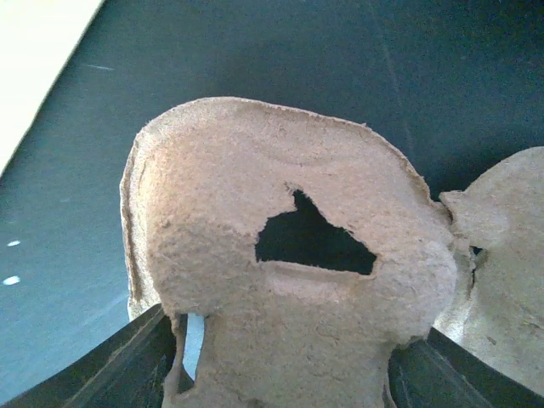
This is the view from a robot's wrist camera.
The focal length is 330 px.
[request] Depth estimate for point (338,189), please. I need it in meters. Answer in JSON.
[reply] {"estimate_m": 0.080}
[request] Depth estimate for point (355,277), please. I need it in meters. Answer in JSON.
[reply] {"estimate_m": 0.073}
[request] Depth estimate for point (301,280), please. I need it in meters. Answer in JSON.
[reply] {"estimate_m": 0.074}
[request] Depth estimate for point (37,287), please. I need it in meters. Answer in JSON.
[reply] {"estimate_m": 0.144}
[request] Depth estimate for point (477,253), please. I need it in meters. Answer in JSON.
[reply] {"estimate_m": 0.104}
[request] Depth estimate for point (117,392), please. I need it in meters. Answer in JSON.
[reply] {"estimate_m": 0.061}
